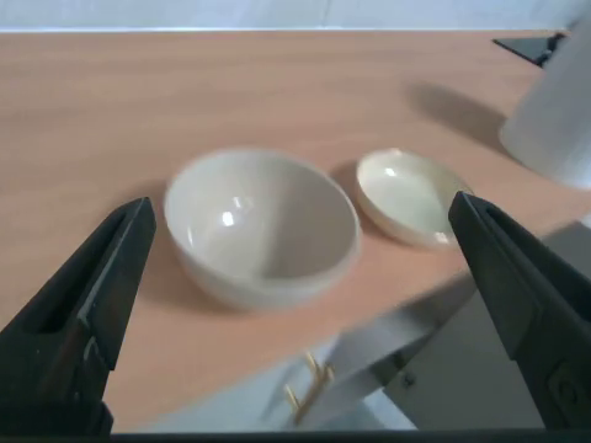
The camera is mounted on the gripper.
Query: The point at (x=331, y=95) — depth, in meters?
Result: Approximately 0.656 m.
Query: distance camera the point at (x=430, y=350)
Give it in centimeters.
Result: Approximately 86.1 cm.
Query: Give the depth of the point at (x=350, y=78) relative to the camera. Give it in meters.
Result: Approximately 0.725 m.
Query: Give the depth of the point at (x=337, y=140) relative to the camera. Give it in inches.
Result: Approximately 21.6 in.
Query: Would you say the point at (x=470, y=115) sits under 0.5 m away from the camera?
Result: No.
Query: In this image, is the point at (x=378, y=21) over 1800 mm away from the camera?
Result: No.
